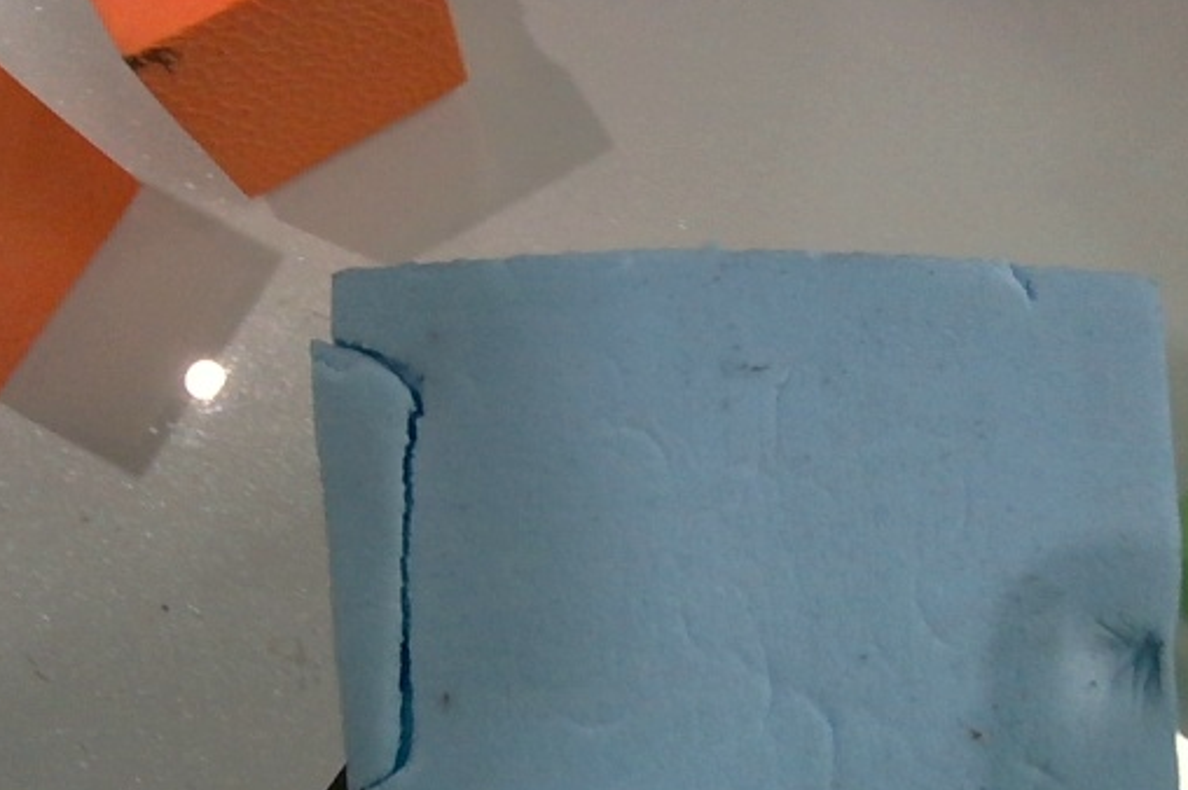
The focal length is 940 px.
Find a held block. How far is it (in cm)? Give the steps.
Location: (777, 594)
Opposite edges: (333, 586), (1179, 586)
Apparent size = 1179 - 333 = 846 px
Real size ~ 5.8 cm
Depth = focal length * real size / apparent size = 940 * 5.8 / 846 = 6.4 cm
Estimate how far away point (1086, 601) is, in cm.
6.3
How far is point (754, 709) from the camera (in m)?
0.06
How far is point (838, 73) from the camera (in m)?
0.23
